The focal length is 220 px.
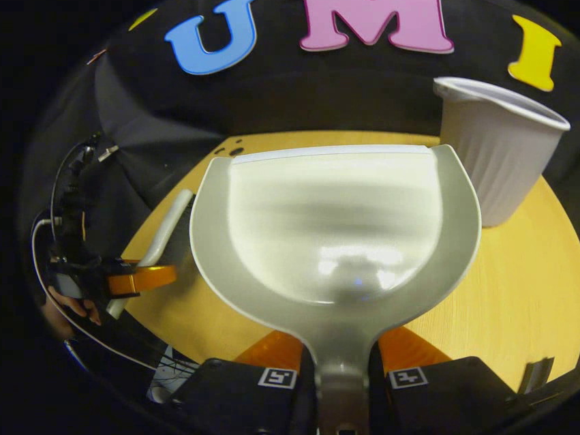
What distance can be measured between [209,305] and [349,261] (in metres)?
0.250

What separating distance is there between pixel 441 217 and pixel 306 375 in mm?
149

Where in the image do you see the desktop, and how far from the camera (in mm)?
[517, 288], 162 mm

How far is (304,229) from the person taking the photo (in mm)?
165

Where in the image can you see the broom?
[159,237]

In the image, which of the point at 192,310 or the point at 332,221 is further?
the point at 192,310

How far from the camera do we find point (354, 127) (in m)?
0.508

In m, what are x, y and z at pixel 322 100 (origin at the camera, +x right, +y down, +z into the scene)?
(0.062, -0.327, 0.463)

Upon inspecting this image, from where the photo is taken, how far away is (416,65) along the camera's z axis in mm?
282

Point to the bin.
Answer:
[497,159]

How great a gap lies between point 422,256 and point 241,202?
15.3cm

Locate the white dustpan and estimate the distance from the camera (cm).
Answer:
(333, 227), 15.9 cm

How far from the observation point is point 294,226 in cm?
16.8

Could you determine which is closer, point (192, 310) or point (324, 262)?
point (324, 262)

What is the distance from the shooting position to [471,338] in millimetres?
156

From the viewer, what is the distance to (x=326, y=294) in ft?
0.472

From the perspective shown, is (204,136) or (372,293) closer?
(372,293)

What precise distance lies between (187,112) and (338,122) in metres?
0.509

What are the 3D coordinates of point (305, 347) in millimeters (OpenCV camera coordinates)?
(4, 77, 96)

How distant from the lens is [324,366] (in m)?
0.081

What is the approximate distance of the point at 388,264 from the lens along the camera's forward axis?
13.9 centimetres
